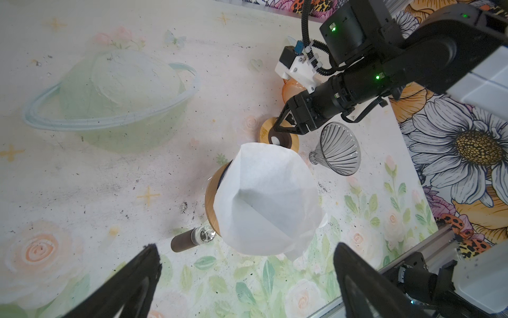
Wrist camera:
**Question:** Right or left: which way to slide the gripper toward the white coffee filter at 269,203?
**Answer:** right

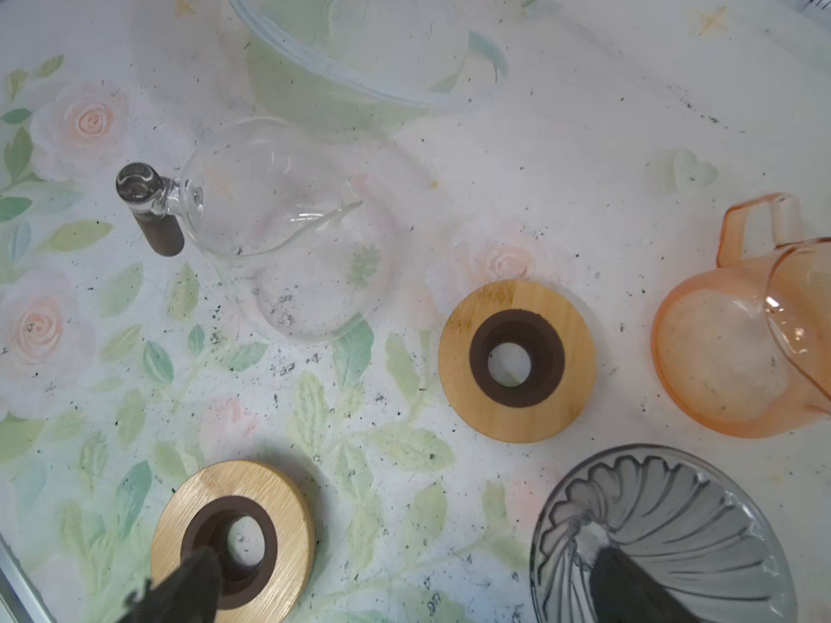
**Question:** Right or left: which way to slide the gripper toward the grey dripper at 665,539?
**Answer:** right

